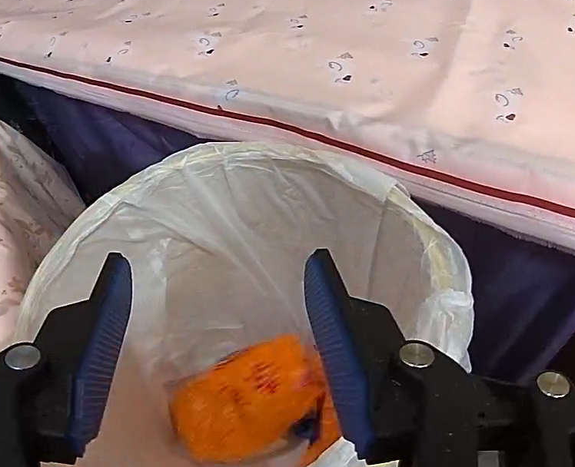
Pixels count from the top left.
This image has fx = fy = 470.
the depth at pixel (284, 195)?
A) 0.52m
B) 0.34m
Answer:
B
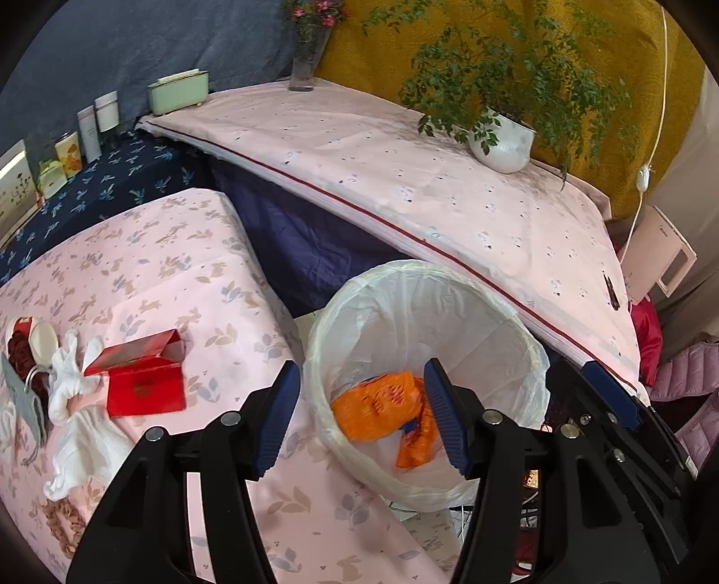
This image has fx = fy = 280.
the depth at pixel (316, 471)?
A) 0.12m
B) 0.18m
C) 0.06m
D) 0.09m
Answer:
B
